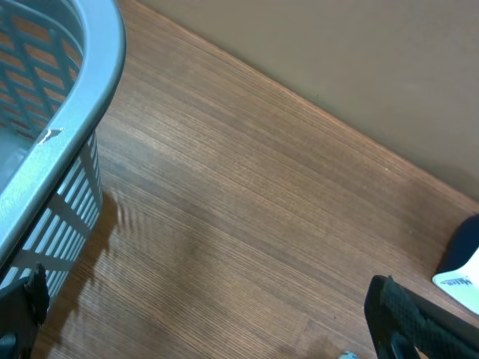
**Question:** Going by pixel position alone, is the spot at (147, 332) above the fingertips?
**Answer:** no

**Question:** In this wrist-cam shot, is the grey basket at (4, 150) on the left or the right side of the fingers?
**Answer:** left

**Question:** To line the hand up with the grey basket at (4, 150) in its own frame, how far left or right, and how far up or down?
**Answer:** 24.3 centimeters left, 6.6 centimeters down

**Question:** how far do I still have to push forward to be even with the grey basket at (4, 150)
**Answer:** 29.5 centimeters

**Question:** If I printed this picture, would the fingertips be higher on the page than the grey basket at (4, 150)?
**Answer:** no

